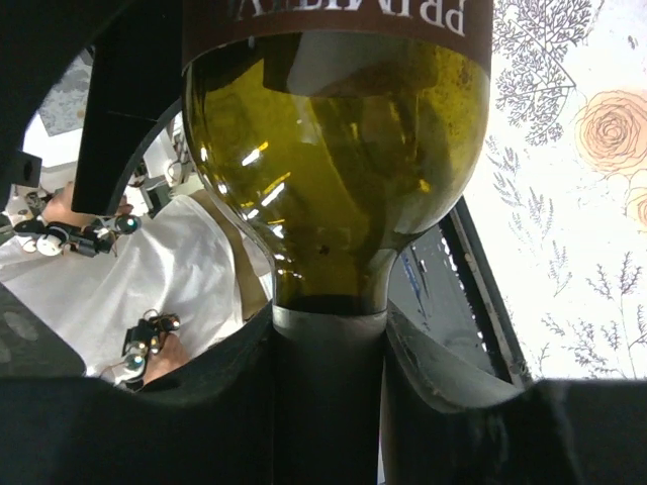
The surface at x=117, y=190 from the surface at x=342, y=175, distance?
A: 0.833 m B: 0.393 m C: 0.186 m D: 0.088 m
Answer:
D: 0.088 m
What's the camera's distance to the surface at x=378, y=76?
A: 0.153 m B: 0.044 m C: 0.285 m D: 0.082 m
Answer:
D: 0.082 m
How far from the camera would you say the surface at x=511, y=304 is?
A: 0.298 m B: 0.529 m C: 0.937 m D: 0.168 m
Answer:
A: 0.298 m
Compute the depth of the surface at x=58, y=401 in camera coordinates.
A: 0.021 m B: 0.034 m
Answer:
B: 0.034 m
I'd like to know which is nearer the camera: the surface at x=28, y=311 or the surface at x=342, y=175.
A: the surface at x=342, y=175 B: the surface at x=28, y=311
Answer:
A: the surface at x=342, y=175
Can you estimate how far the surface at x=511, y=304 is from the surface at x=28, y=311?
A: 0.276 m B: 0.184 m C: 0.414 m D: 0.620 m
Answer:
A: 0.276 m
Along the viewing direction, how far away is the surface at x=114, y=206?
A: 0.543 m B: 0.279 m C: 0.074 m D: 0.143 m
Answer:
D: 0.143 m
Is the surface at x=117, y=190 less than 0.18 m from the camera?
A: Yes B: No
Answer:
A: Yes
